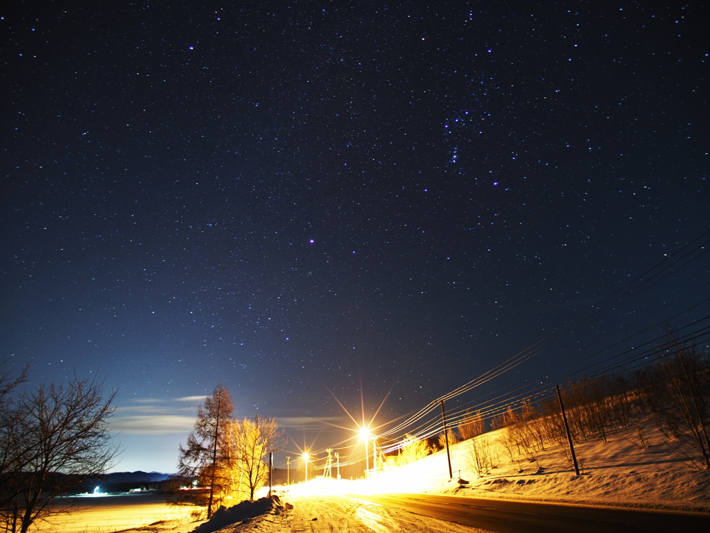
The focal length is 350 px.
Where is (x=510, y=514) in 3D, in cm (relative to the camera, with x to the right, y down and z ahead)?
(584, 930, 1323)

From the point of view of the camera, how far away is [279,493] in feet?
133

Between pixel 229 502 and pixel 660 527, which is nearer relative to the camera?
pixel 660 527

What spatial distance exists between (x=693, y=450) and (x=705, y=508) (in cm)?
1187

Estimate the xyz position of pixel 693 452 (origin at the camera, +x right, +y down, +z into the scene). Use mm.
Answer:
(19758, 10842, 20625)

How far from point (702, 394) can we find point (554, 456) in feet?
41.6

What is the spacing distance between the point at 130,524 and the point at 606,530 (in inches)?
1808

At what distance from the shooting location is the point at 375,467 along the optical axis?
6303 centimetres

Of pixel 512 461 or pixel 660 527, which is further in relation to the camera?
pixel 512 461

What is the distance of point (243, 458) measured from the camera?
36625mm

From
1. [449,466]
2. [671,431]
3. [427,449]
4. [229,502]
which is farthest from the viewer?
[427,449]

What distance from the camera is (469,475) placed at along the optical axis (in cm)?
3741

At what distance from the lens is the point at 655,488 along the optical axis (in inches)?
658

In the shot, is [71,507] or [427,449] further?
[427,449]

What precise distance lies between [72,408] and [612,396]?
45821 mm

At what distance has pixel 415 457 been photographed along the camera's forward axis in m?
65.7

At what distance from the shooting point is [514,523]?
10852mm

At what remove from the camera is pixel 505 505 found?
16.9 meters

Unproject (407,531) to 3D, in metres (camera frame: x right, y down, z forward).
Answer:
(1.45, 7.35, 9.77)

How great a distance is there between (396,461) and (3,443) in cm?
7444

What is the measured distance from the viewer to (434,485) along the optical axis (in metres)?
36.9

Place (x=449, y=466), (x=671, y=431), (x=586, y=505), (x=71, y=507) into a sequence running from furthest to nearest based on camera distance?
(x=449, y=466) → (x=671, y=431) → (x=586, y=505) → (x=71, y=507)

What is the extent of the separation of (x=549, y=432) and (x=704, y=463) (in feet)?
72.2
